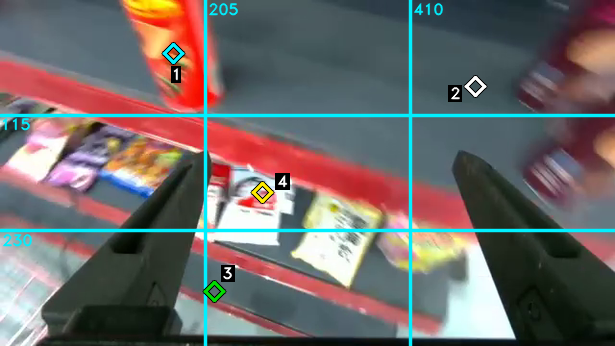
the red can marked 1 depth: 27cm
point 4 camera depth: 72cm
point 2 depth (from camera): 39cm
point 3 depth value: 105cm
